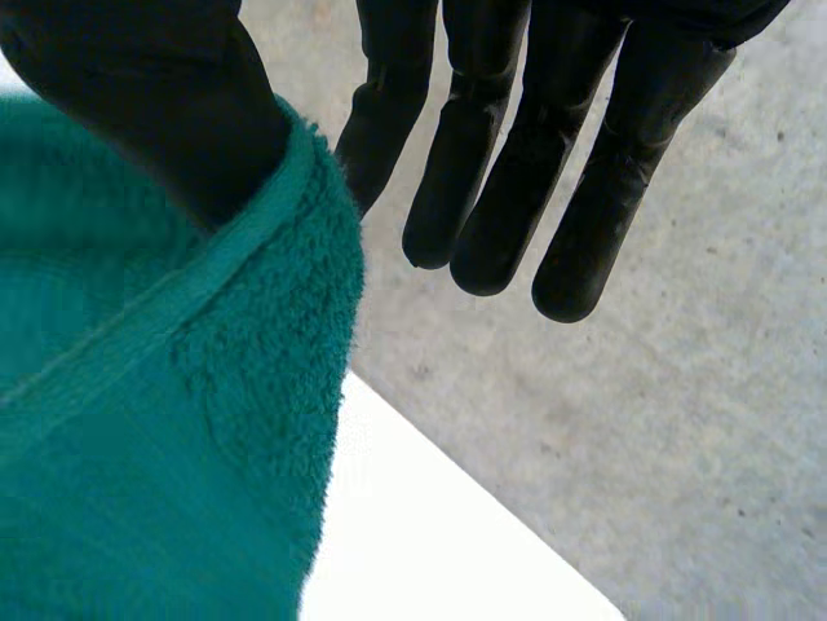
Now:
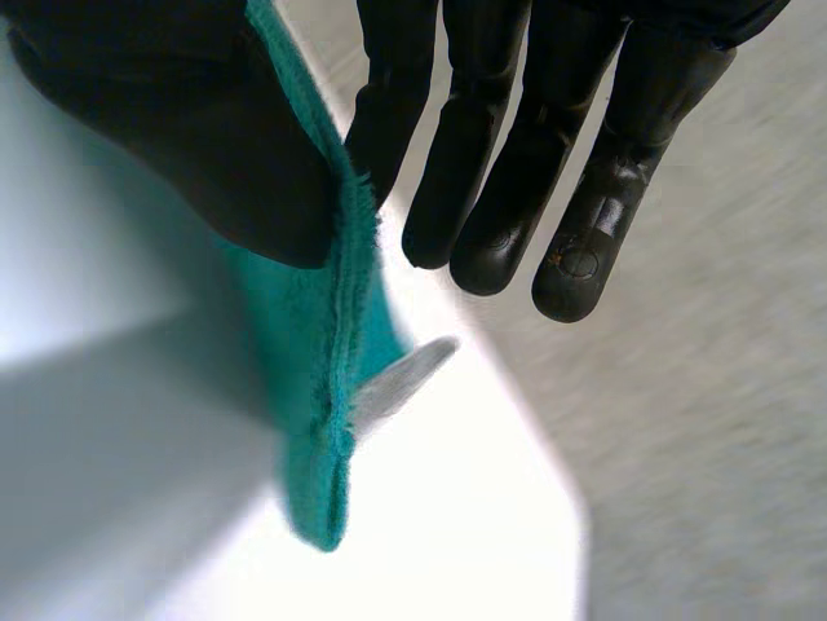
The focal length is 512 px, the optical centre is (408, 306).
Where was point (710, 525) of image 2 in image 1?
[758, 587]
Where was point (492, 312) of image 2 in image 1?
[500, 453]
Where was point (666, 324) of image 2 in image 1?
[642, 420]
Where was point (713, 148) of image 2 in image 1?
[621, 277]
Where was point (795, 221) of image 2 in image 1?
[703, 314]
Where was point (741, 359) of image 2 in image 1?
[713, 431]
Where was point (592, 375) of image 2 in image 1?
[602, 482]
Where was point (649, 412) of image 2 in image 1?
[661, 499]
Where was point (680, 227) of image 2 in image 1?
[621, 341]
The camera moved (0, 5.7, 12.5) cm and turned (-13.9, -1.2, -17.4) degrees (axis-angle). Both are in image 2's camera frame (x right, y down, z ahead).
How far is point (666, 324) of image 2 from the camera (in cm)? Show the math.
In image 1: (642, 420)
Lens distortion: small
Corrected for the turn = (642, 420) rotated by (13.9, 1.2, 17.4) degrees = (620, 360)
Parallax in x = 620 − 666 = -46 px
Pixels from centre = 620 − 408 = 212 px
Depth = (focal length × move right − pixels from centre × move ahead) / parallax = (512 × 0 − 212 × 12.5) / (-46) = (0 − 2650) / (-46) = -2650 / (-46) = 57.6 cm
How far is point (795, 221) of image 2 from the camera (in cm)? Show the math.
In image 1: (703, 314)
Lens distortion: small
Corrected for the turn = (703, 314) rotated by (13.9, 1.2, 17.4) degrees = (721, 282)
Parallax in x = 721 − 795 = -74 px
Pixels from centre = 721 − 408 = 313 px
Depth = (focal length × move right − pixels from centre × move ahead) / parallax = (512 × 0 − 313 × 12.5) / (-74) = (0 − 3912.5) / (-74) = -3912.5 / (-74) = 52.9 cm
